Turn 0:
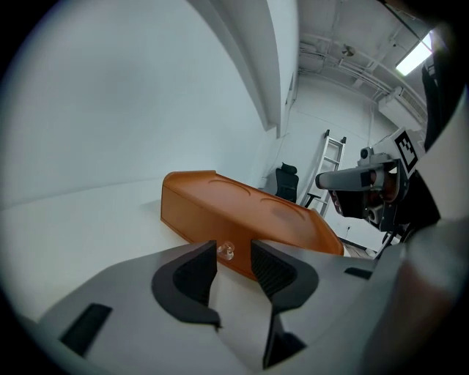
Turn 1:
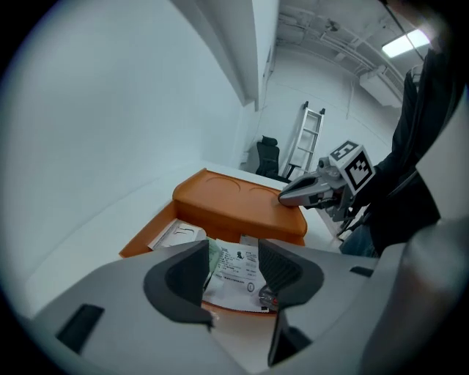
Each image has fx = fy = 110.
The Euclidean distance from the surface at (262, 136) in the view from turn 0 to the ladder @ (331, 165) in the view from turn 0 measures 59.3 inches.
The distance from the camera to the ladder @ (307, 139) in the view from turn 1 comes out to 73.7 inches.
